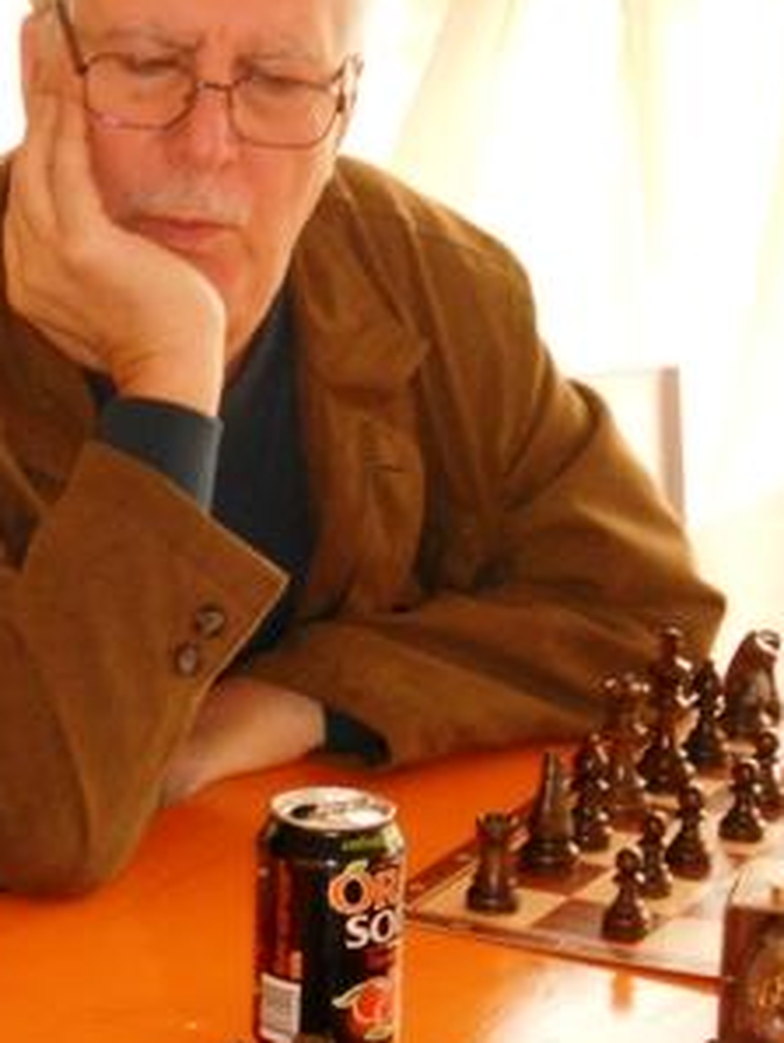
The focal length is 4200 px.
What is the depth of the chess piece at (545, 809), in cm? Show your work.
Edges: (548, 751), (547, 880)
Physical size ≈ 6.5 cm
Size in pixels = √((548 − 547)² + (880 − 751)²) = 129 px
Distance = focal length × physical size / size in pixels = 4200 × 6.5 / 129 = 211.6 cm
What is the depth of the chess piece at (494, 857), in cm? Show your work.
Edges: (491, 812), (491, 916)
Physical size ≈ 5.1 cm
Size in pixels = 916 − 812 = 104 px
Distance = focal length × physical size / size in pixels = 4200 × 5.1 / 104 = 206.0 cm
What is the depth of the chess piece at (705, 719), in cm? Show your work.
Edges: (698, 662), (709, 776)
Physical size ≈ 6.2 cm
Size in pixels = √((709 − 698)² + (776 − 662)²) = 115 px
Distance = focal length × physical size / size in pixels = 4200 × 6.2 / 115 = 226.4 cm
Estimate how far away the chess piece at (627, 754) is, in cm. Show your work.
Edges: (626, 674), (620, 817)
Physical size ≈ 7.4 cm
Size in pixels = √((626 − 620)² + (817 − 674)²) = 143 px
Distance = focal length × physical size / size in pixels = 4200 × 7.4 / 143 = 217.3 cm
